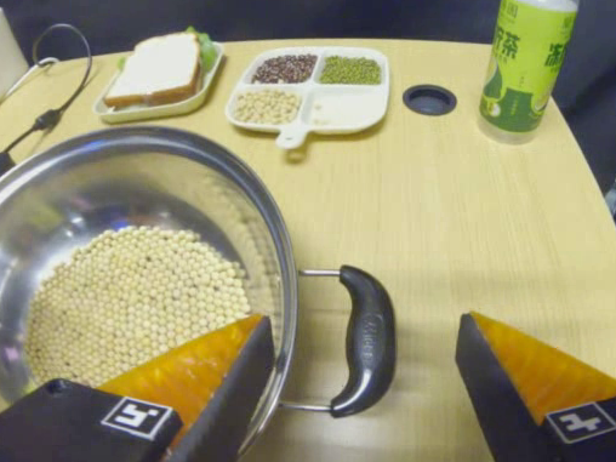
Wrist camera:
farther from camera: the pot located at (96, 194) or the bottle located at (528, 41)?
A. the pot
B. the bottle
A
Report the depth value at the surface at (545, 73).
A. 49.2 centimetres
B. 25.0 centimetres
B
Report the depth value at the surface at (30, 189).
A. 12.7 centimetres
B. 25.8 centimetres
B
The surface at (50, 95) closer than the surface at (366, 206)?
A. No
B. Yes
A
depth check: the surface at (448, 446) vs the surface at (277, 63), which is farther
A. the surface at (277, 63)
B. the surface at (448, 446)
A
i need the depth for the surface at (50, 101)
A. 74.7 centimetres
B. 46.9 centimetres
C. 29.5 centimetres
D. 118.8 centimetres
B
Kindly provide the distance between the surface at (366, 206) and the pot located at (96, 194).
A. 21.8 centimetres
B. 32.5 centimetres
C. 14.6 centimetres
A
